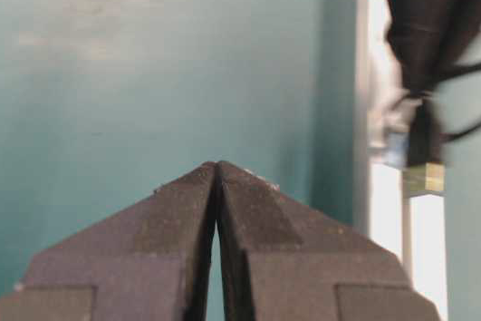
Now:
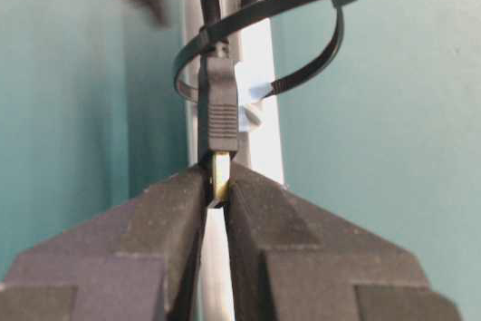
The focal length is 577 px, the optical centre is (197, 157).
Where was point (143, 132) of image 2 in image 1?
[321, 170]
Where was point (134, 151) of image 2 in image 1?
[314, 182]
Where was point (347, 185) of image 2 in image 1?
[474, 233]
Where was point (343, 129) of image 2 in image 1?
[472, 193]
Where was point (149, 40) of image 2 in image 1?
[329, 108]
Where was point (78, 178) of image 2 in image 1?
hidden
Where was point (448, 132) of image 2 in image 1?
out of view
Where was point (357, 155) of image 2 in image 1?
out of view
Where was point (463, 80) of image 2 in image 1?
out of view
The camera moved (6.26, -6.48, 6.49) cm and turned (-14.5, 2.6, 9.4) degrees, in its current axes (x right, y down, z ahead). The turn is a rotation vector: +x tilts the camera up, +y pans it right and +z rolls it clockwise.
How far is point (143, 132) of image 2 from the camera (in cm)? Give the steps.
Match in image 1: (321, 170)
Lens distortion: small
With the camera's turn undone = (321, 170) rotated by (14.5, -2.6, -9.4) degrees = (286, 4)
Disparity in x = 286 - 143 = 143 px
Pixels from centre = 286 - 197 = 89 px
Depth = (focal length * move right - pixels from centre * move ahead) / disparity = (577 * 6.26 - 89 * 6.49) / 143 = (3612.02 - 577.61) / 143 = 3034.41 / 143 = 21.2 cm
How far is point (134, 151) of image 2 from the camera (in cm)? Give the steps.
Match in image 1: (314, 182)
Lens distortion: small
With the camera's turn undone = (314, 182) rotated by (14.5, -2.6, -9.4) degrees = (280, 17)
Disparity in x = 280 - 134 = 146 px
Pixels from centre = 280 - 197 = 83 px
Depth = (focal length * move right - pixels from centre * move ahead) / disparity = (577 * 6.26 - 83 * 6.49) / 146 = (3612.02 - 538.67) / 146 = 3073.35 / 146 = 21.1 cm
